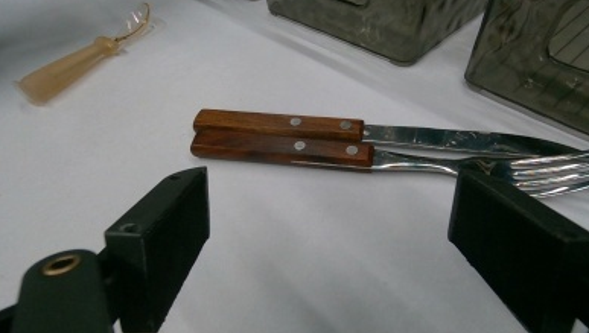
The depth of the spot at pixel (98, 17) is 0.334 m.
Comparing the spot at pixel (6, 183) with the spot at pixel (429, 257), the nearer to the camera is the spot at pixel (429, 257).
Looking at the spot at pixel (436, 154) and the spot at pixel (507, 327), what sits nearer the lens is the spot at pixel (507, 327).
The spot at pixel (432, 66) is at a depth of 0.213 m.
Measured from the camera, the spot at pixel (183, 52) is 0.266 m away.
